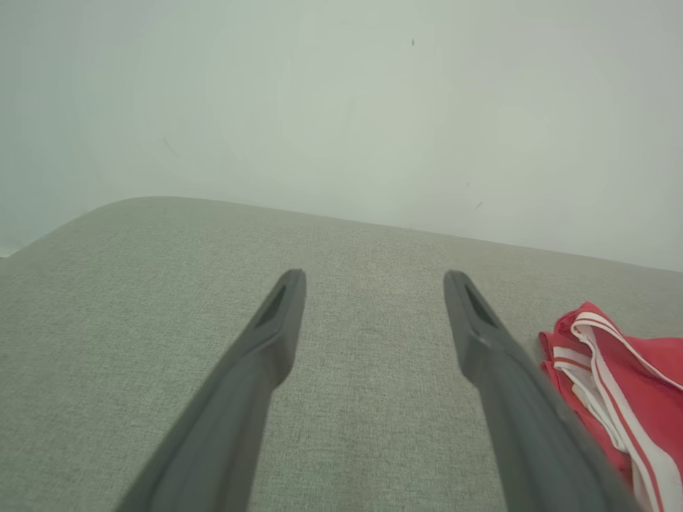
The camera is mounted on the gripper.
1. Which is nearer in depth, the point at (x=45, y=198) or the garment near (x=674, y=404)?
the garment near (x=674, y=404)
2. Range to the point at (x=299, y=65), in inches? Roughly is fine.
approximately 22 inches
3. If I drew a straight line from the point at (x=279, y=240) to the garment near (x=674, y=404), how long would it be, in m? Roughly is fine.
approximately 0.37 meters
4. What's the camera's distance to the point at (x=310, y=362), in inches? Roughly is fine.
approximately 10 inches
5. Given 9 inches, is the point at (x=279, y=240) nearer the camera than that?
no
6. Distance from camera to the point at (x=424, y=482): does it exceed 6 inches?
yes
